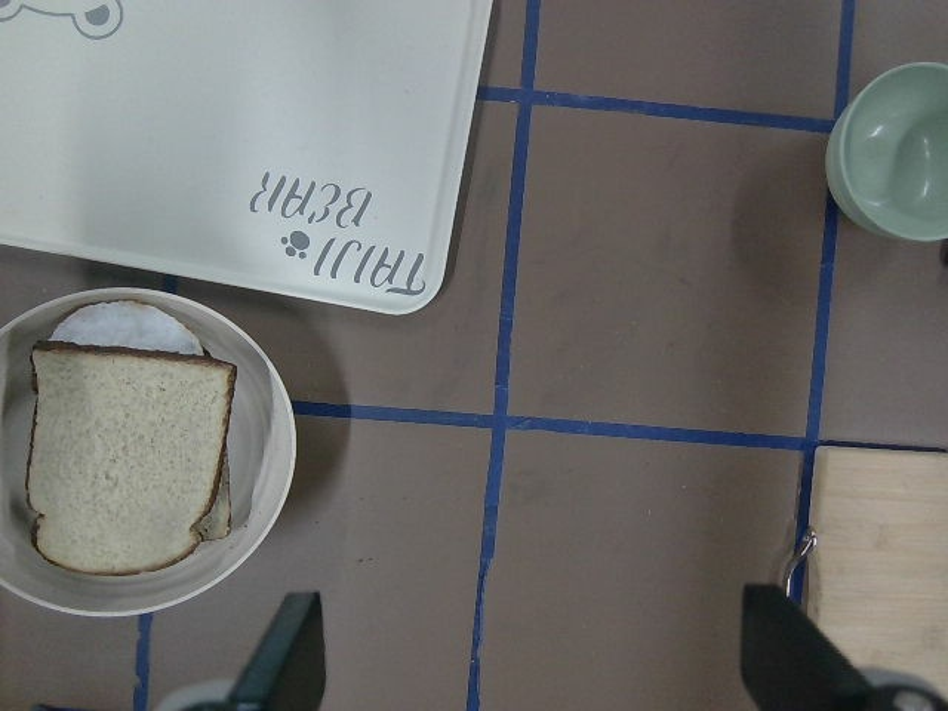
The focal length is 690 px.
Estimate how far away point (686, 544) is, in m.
0.52
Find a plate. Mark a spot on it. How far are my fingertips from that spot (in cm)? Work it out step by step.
Where the fingertips would meet: at (527, 603), depth ~ 16.0 cm
Plate: at (274, 474), depth ~ 49.1 cm
Ahead = object depth - fingertip depth = 49.1 - 16.0 = 33.1 cm
Right of the fingertips ~ -15.6 cm
Down from the fingertips ~ 2.7 cm
Straight-line distance = sqrt(ahead**2 + right**2 + down**2) = sqrt(33.1**2 + (-15.6)**2 + 2.7**2) = 36.7 cm
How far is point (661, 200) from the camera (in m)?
0.51
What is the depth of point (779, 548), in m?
0.52
